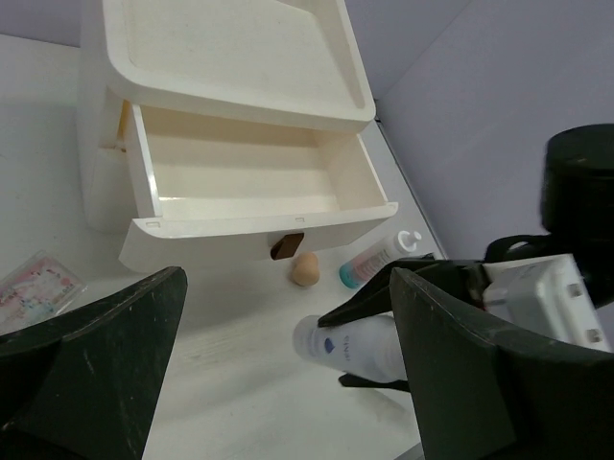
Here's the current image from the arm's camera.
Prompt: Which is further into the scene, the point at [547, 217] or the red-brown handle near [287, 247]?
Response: the red-brown handle near [287, 247]

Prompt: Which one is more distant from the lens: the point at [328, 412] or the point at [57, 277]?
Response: the point at [328, 412]

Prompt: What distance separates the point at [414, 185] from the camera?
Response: 893 mm

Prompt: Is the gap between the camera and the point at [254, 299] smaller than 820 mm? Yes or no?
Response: yes

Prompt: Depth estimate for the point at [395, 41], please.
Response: 783 mm

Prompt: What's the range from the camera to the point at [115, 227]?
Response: 458 mm

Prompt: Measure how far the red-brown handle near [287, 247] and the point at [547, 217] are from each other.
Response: 201 mm

